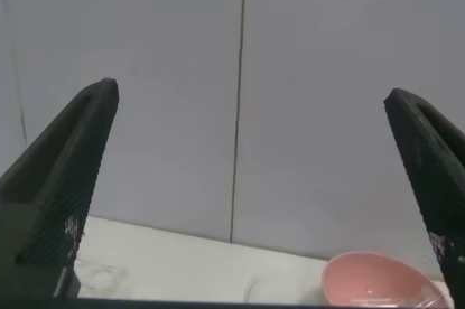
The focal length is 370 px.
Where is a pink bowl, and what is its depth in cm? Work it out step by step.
Location: (377, 284)
Edges: (322, 278), (429, 280)
Size in the image = √((429 - 322)² + (280 - 278)²) = 107 px
Real size ≈ 13.8 cm
Depth = focal length · real size / size in the image = 370 · 13.8 / 107 = 47.7 cm
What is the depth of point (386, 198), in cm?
54.7
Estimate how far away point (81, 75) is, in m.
0.604
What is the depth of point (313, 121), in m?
0.535
